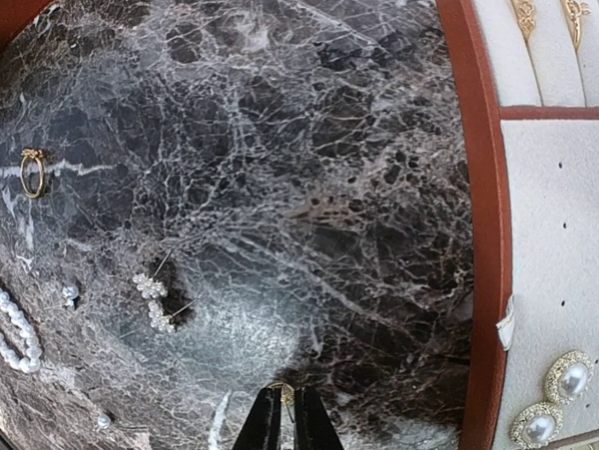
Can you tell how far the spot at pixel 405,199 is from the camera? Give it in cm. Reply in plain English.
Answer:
Around 9.6 cm.
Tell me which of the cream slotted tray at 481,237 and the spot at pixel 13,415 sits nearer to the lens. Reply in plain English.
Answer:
It's the cream slotted tray at 481,237.
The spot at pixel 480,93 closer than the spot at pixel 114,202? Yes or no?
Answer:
yes
